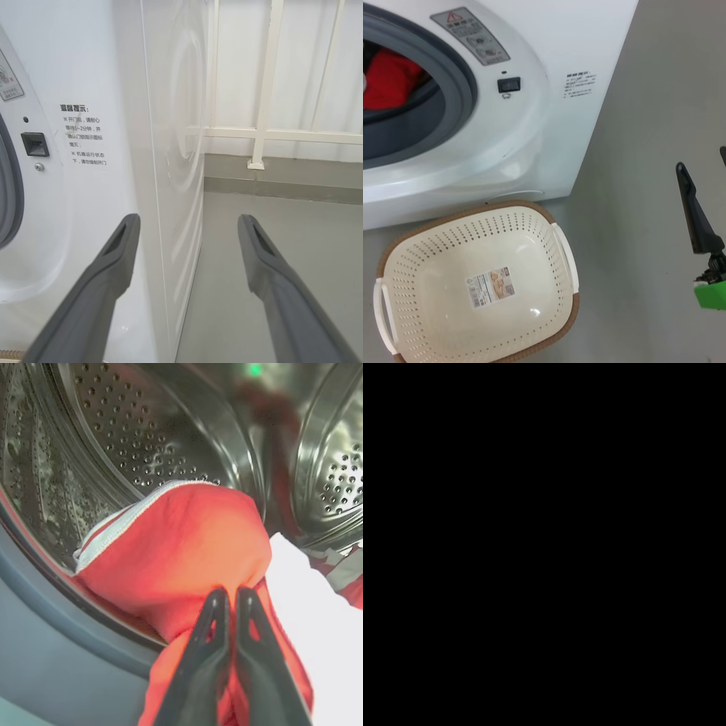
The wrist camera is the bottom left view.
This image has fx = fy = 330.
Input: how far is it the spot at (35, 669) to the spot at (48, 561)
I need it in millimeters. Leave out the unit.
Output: 74
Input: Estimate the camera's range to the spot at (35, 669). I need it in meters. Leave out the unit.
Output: 0.174
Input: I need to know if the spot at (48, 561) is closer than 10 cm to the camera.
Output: no
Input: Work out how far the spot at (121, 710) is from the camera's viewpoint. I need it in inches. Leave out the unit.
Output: 7.3
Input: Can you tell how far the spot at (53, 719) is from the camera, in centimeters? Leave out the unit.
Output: 16.0
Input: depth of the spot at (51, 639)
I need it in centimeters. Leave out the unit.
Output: 19.7
